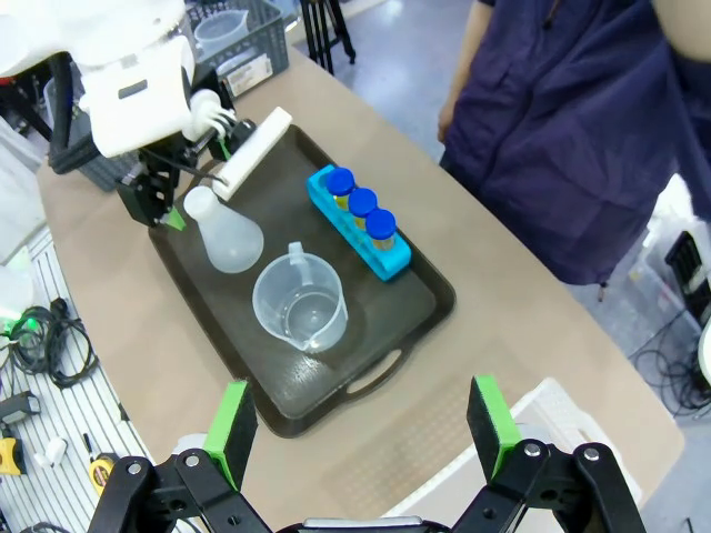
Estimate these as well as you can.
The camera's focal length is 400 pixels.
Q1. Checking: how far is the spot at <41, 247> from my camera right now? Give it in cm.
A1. 156.4 cm

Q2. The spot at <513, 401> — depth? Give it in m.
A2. 0.473 m

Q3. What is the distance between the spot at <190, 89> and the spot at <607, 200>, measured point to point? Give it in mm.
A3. 486 mm

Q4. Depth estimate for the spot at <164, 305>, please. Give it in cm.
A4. 55.0 cm

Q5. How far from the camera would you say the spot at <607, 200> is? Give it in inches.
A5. 17.7 in

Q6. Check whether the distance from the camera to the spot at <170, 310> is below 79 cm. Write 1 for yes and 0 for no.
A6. 1

